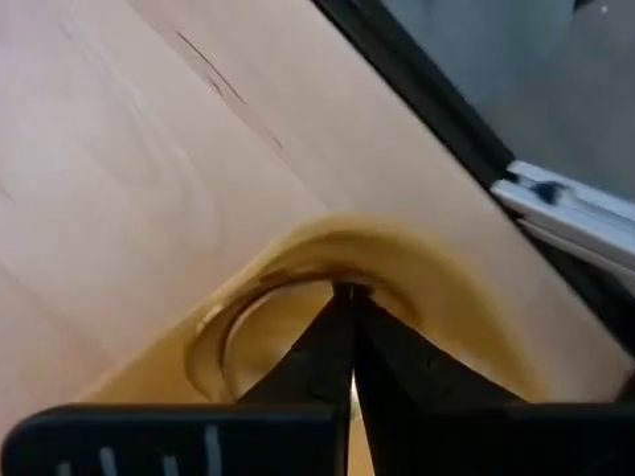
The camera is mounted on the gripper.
### quick check: point (577, 288) or point (340, 56) closer to cam?
a. point (577, 288)
b. point (340, 56)
b

### Could you estimate how far point (372, 90) is from the camera?
a. 3.9 centimetres
b. 8.1 centimetres
c. 1.8 centimetres
d. 16.9 centimetres
d

### Along the viewing direction, how far away is point (259, 425)?
a. 1.6 centimetres
b. 7.3 centimetres
c. 3.4 centimetres
d. 15.8 centimetres
c

